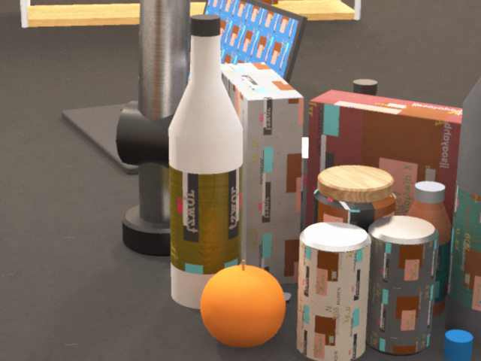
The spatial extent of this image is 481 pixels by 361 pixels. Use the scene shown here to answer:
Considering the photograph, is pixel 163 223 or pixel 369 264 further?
pixel 163 223

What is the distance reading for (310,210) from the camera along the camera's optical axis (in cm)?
116.2

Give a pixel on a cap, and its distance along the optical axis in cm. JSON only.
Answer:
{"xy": [458, 345], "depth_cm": 96.3}

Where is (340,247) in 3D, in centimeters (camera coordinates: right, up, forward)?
(9.1, -6.0, 92.2)

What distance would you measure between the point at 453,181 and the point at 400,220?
0.371 ft

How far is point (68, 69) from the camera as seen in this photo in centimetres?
209.7

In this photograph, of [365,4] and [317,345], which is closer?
[317,345]

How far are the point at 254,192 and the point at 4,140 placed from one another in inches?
26.62

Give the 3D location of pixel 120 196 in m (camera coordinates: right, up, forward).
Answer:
(-0.163, -0.022, 1.390)

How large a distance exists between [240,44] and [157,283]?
2.122 ft

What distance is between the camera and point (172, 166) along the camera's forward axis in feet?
3.413

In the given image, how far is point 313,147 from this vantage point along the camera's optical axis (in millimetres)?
1137

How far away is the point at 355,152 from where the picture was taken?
1112 mm

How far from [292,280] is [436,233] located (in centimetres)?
22.3

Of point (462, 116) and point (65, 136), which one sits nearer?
point (462, 116)

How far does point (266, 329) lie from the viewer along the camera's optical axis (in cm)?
96.4

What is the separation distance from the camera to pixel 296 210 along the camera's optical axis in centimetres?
110.4

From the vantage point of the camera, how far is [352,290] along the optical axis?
936 millimetres
